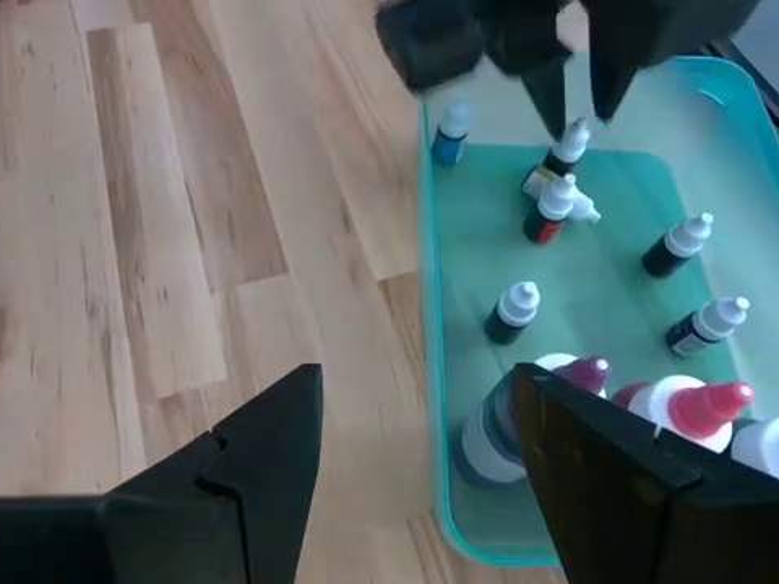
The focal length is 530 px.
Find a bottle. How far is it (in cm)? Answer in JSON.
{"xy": [710, 323], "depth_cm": 25.7}
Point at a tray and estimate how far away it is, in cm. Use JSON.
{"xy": [684, 159], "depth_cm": 34.7}
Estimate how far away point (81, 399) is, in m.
0.25
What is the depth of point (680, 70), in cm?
37.8
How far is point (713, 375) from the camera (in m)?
0.28
